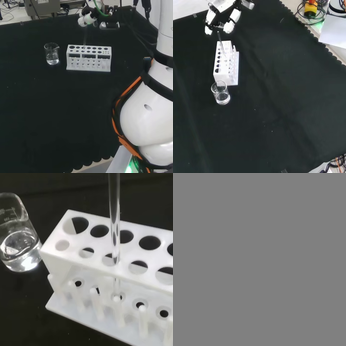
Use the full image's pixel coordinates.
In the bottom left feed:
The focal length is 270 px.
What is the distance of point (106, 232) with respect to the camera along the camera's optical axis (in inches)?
12.38

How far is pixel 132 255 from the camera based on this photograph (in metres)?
0.267

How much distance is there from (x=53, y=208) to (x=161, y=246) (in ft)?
0.839

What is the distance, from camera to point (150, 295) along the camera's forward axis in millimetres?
329

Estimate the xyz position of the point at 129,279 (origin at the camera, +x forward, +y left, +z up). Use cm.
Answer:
(25.4, -4.0, -2.0)

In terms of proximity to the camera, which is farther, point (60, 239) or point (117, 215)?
point (60, 239)

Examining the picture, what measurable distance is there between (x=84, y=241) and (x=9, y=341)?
0.161 metres

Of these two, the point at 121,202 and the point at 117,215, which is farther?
the point at 121,202

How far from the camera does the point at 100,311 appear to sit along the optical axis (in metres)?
0.304

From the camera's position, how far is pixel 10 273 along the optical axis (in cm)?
39.9

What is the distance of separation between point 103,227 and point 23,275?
15.3 cm

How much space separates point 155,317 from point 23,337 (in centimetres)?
16.3

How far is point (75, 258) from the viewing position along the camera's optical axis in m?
0.280

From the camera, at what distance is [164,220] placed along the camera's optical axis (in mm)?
406

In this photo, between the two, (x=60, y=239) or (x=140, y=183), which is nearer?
(x=60, y=239)

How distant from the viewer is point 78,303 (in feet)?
1.040

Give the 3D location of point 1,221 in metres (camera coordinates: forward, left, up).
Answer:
(0.387, 0.124, 0.055)
